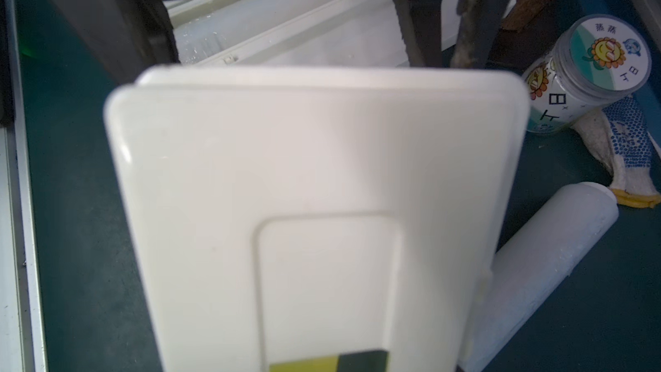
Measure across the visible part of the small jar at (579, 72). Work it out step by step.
Actual size ≈ 7.5 cm
Opposite edges: (561, 35), (597, 106)
Size in the image = sqrt((597 - 561)^2 + (106 - 35)^2) = 80 px
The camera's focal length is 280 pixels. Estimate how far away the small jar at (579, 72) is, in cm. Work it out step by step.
Distance = focal length * actual size / size in the image = 280 * 7.5 / 80 = 26.2 cm
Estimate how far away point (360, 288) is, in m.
0.063
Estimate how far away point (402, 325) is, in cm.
6.8
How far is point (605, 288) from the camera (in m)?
0.319
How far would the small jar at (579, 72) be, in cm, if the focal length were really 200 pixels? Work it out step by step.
Distance = focal length * actual size / size in the image = 200 * 7.5 / 80 = 18.8 cm
